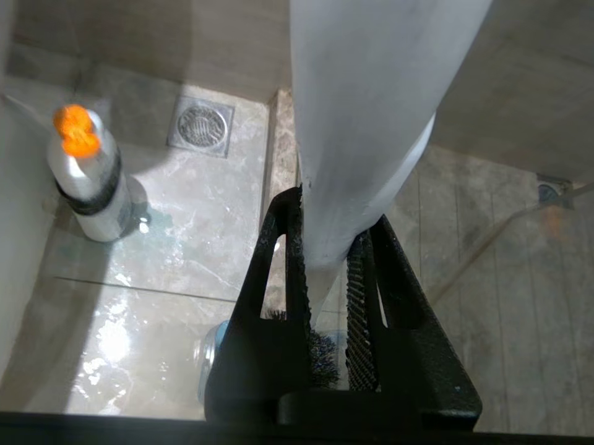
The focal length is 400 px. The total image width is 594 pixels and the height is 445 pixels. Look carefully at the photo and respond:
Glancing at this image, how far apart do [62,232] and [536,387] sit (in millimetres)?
799

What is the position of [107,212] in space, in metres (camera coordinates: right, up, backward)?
(-0.233, 0.013, -0.477)

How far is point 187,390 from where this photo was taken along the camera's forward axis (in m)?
0.54

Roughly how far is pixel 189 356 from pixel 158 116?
1.296 feet

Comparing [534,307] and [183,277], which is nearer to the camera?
[183,277]

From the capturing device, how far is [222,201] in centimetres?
64.9

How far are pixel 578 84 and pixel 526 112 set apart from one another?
0.270 ft

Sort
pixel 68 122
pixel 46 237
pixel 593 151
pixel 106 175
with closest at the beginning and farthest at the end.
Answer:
pixel 68 122
pixel 106 175
pixel 46 237
pixel 593 151

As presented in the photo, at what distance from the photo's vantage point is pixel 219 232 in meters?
0.63

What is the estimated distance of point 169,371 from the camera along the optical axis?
1.771 feet

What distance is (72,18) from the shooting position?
22.78 inches

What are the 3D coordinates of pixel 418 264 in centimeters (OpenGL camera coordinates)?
(21.0, -7.2, -69.3)

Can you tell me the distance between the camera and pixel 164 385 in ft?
1.75

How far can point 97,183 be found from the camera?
408mm

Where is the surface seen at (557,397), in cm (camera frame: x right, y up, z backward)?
(44.9, -30.2, -68.9)

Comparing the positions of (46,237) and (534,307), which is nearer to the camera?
(46,237)

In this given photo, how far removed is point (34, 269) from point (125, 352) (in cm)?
16.6

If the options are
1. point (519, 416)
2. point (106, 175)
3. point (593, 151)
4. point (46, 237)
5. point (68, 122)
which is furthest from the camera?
point (593, 151)

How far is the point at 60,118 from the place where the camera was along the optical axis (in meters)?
0.35

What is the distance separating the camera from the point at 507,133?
751 mm

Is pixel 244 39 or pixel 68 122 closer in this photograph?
pixel 68 122

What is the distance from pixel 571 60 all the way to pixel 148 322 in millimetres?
720

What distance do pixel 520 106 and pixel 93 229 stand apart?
2.299ft
